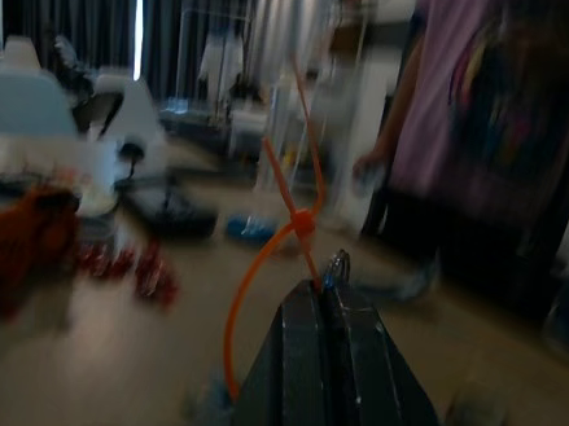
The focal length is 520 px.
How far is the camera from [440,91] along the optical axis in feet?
3.358

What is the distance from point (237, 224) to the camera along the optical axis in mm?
679

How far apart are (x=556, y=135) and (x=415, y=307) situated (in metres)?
0.545

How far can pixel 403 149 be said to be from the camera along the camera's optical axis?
1114 millimetres

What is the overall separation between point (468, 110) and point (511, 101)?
7.5 centimetres

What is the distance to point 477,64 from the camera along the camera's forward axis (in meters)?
0.952

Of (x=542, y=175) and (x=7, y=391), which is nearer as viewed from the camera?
(x=7, y=391)

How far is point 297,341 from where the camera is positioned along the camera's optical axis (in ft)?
0.272

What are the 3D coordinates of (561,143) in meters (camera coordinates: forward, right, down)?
(0.901, 0.478, -0.120)

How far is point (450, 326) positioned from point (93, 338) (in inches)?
12.99

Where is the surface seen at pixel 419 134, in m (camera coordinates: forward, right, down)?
(1.059, 0.272, -0.158)

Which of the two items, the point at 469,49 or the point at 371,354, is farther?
the point at 469,49

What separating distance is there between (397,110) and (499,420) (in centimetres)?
86.1

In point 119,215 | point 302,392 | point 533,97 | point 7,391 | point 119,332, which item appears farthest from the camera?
point 533,97

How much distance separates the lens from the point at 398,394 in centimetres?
7.3

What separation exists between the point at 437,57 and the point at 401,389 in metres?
1.042

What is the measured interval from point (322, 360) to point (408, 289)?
515 millimetres

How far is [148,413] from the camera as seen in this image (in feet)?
1.077

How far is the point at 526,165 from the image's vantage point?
92.8 centimetres

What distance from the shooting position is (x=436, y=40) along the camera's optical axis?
1029 mm

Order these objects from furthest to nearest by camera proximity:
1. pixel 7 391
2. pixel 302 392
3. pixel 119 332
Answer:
pixel 119 332, pixel 7 391, pixel 302 392

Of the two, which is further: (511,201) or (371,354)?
(511,201)

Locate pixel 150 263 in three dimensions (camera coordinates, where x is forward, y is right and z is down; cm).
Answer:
(53.6, -13.8, 5.3)
